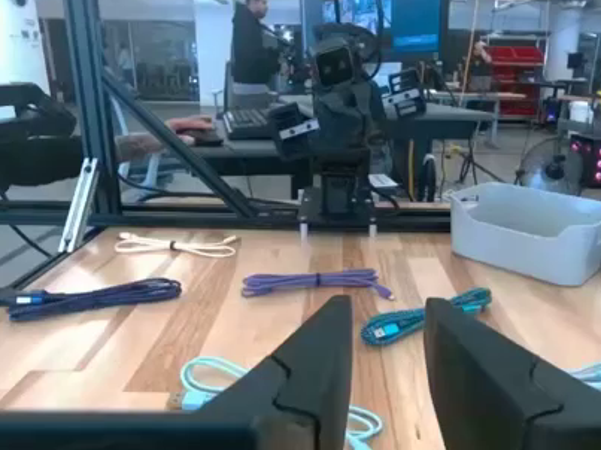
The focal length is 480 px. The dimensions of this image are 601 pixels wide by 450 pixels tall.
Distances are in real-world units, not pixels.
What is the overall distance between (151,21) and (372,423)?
483.9 cm

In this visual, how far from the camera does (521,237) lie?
0.586 metres

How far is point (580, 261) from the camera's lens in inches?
21.71

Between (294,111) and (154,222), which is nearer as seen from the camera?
(294,111)

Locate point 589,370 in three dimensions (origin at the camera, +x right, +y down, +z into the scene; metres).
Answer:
(0.252, 0.126, 0.399)

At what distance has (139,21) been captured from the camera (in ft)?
14.862

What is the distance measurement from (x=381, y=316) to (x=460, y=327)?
1.279 ft

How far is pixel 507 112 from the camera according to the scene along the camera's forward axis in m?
4.812

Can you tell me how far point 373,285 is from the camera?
563 mm

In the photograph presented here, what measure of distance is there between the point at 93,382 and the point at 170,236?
352 mm

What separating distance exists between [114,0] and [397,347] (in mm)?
4843

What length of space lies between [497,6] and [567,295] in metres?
4.905

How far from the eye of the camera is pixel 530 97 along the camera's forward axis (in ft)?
15.349

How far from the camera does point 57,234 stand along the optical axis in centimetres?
77.7

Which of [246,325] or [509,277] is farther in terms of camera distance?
[509,277]

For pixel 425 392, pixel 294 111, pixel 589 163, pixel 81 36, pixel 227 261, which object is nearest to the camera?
pixel 425 392

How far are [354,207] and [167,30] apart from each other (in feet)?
14.371

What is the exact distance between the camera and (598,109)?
4443mm

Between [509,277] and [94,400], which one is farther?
[509,277]

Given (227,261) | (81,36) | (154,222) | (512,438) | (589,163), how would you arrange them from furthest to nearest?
(589,163) → (154,222) → (81,36) → (227,261) → (512,438)

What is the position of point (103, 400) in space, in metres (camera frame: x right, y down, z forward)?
(-0.149, 0.134, 0.383)

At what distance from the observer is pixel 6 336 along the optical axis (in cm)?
47.5

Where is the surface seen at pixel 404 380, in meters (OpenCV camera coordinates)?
(0.088, 0.130, 0.399)
